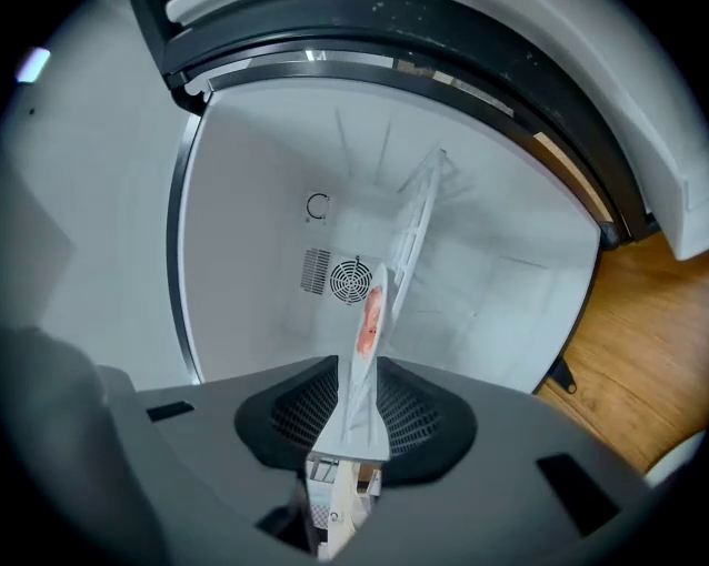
- the fan located at <349, 279> camera depth: 12.0 in
- camera depth of the spot at pixel <355, 260>: 11.8 in
- camera-to-spot at pixel <340, 280> distance: 12.1 in
- farther object (the spot at pixel <337, 240> | the spot at pixel <256, 306>): the spot at pixel <337, 240>
- the spot at pixel <231, 314> observed depth: 7.4 in
- excess range of the spot at pixel <312, 254> relative to the spot at pixel <241, 240>: 5.2 in
